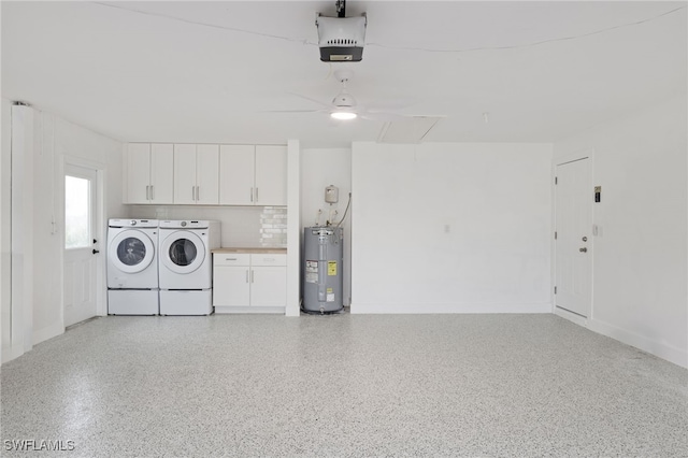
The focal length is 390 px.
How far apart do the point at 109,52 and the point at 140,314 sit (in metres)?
3.64

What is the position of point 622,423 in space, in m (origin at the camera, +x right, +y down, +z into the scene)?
(1.71, 1.19, 2.37)

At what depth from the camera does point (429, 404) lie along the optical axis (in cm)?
260

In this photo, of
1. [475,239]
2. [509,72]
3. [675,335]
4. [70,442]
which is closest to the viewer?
[70,442]

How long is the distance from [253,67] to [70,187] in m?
3.18

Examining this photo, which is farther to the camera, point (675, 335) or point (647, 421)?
point (675, 335)

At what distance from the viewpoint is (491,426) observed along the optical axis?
2328 mm

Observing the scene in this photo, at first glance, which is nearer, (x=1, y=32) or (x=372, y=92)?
(x=1, y=32)

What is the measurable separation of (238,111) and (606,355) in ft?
13.8

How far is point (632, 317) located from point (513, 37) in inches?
125

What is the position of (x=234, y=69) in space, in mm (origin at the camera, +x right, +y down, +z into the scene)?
(-786, -1150, 2781)

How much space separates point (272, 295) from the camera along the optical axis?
205 inches

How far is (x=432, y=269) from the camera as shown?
5.31 m

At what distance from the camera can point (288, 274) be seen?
205 inches

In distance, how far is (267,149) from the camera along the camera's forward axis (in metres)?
5.46

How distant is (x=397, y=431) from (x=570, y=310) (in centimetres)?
368

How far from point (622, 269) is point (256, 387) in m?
3.78

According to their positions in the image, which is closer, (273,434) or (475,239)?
(273,434)

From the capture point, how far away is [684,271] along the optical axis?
331 centimetres

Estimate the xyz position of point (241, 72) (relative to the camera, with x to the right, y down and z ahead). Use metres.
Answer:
(-0.75, -1.15, 2.84)

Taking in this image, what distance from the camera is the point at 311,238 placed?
5246mm

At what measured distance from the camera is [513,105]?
3.60 metres

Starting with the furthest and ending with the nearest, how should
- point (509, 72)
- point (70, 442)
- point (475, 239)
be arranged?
1. point (475, 239)
2. point (509, 72)
3. point (70, 442)
